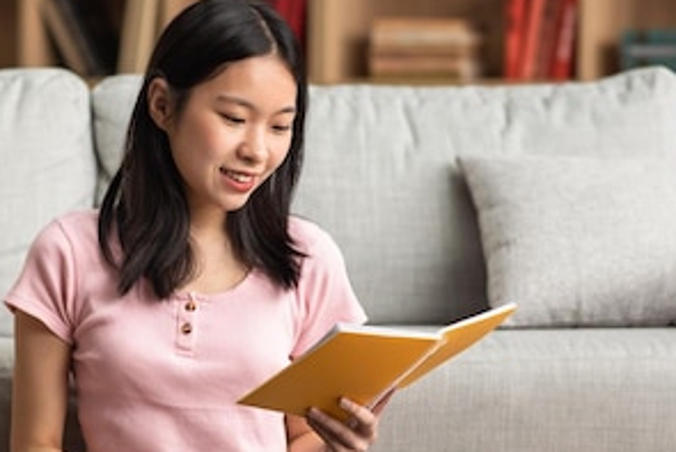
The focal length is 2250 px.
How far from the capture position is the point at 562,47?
196 inches

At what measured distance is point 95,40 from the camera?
5295 millimetres

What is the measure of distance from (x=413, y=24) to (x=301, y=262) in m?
2.43

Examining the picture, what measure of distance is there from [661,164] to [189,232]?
982 mm

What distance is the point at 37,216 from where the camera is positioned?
131 inches

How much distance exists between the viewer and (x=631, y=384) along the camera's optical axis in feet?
9.41

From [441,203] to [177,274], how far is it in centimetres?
86

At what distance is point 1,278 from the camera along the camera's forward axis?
326 cm

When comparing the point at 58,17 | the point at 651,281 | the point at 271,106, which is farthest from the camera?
the point at 58,17

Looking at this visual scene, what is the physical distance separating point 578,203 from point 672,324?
0.22 m

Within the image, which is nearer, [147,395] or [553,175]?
[147,395]

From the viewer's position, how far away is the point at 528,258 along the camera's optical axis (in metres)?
3.19

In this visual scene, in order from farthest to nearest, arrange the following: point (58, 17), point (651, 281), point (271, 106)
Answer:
1. point (58, 17)
2. point (651, 281)
3. point (271, 106)

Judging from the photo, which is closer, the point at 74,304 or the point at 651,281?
the point at 74,304

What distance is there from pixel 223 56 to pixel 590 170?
3.07 ft

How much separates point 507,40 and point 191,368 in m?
2.58

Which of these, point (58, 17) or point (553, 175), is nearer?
point (553, 175)

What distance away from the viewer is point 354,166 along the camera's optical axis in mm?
3391

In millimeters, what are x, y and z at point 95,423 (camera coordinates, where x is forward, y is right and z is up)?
(2575, -279, -226)

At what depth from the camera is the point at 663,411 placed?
2.87 meters

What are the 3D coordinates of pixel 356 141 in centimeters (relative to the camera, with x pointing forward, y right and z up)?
(342, 3, 13)

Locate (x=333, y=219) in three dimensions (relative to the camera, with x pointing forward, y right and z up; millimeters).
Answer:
(3368, -7, 10)

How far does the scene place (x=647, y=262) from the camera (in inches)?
125
